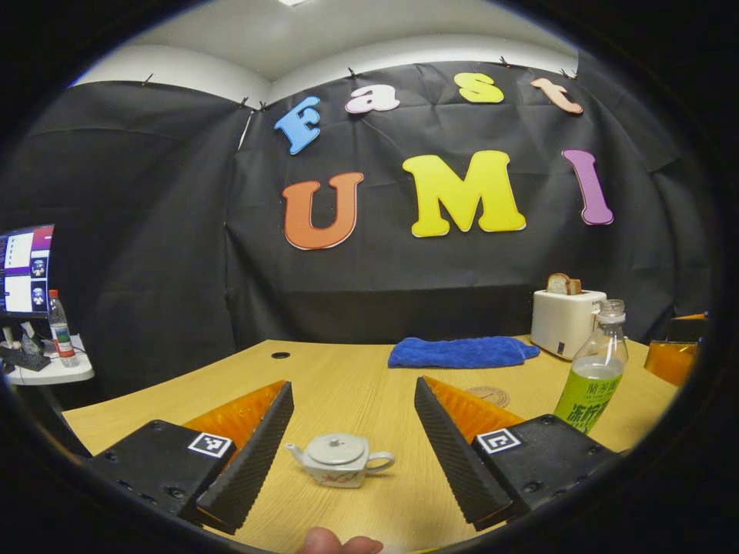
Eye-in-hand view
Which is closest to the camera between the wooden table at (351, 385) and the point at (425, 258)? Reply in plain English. For the wooden table at (351, 385) versus the point at (425, 258), closer to the camera is the wooden table at (351, 385).
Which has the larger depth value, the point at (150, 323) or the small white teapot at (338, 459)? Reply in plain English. Between the small white teapot at (338, 459) and the point at (150, 323), the one that lies farther from the camera is the point at (150, 323).
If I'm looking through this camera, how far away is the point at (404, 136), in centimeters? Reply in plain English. The distance between the lens and the point at (404, 136) is 69.0 cm.
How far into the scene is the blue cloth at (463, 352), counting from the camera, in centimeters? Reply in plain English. The blue cloth at (463, 352) sits 51.0 cm from the camera.
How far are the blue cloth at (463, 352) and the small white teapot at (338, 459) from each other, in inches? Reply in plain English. Straight-line distance, the blue cloth at (463, 352) to the small white teapot at (338, 459): 17.1 in.
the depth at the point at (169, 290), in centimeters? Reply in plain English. From where the picture was taken, the point at (169, 290) is about 64.9 cm away.
